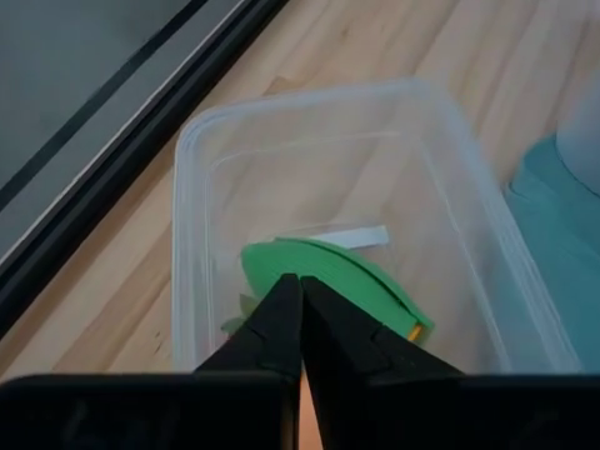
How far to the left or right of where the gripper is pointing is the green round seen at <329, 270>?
18 mm to the right
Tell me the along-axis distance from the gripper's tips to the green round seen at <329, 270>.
59 mm
